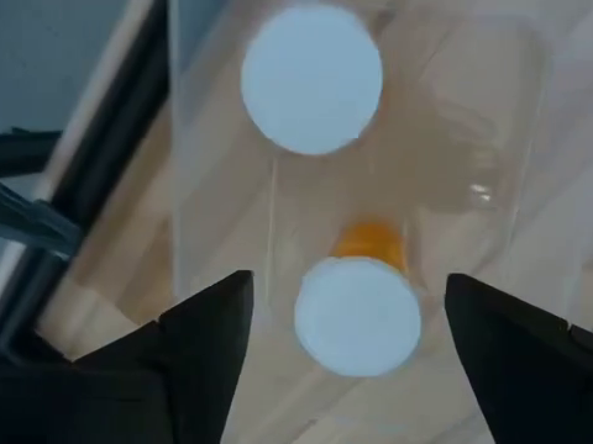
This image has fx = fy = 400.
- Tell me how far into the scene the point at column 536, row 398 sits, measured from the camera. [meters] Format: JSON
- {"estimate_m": 0.068}
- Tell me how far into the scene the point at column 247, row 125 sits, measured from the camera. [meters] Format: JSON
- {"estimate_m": 0.200}
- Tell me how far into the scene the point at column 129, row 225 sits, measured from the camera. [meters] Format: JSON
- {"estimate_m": 0.231}
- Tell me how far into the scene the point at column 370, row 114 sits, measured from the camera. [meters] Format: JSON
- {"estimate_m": 0.119}
